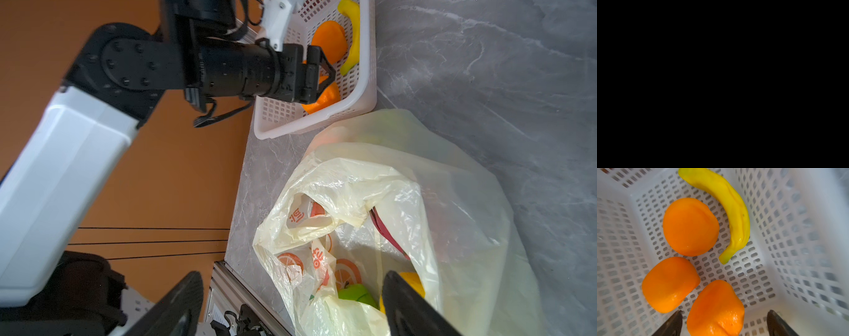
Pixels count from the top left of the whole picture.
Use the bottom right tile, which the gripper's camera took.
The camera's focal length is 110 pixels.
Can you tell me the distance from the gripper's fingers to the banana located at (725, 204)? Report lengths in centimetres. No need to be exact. 13
